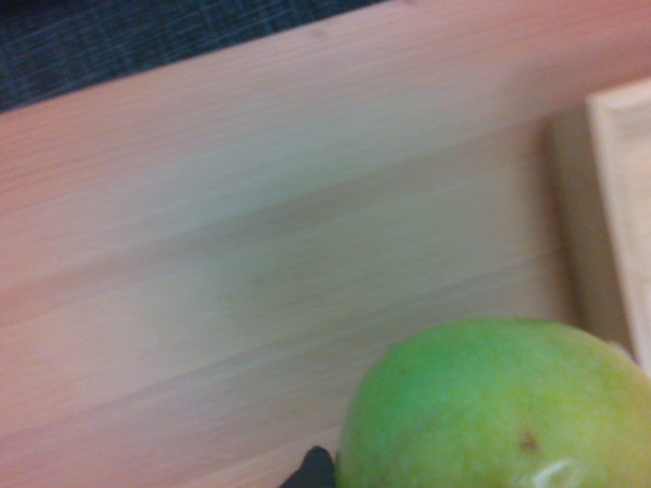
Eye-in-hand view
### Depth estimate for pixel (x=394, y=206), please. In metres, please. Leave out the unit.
0.254

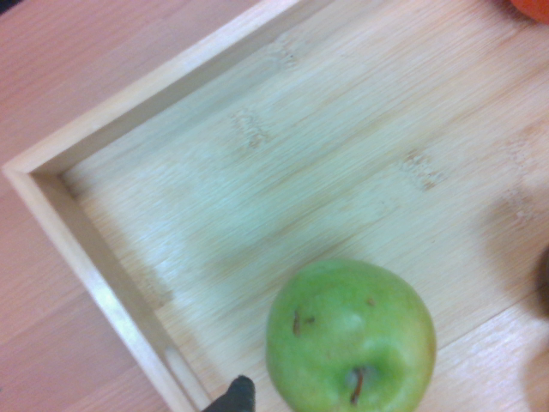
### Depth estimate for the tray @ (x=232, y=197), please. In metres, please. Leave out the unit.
0.234

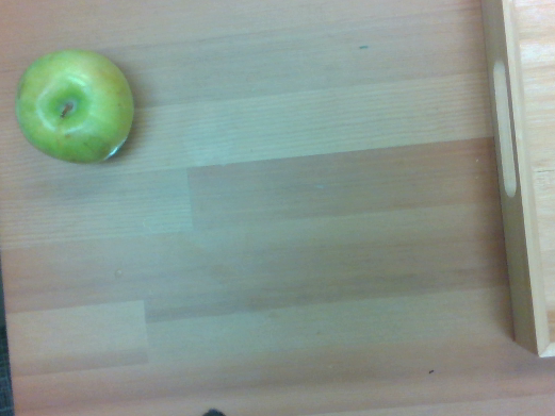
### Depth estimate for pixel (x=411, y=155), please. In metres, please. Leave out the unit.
0.435

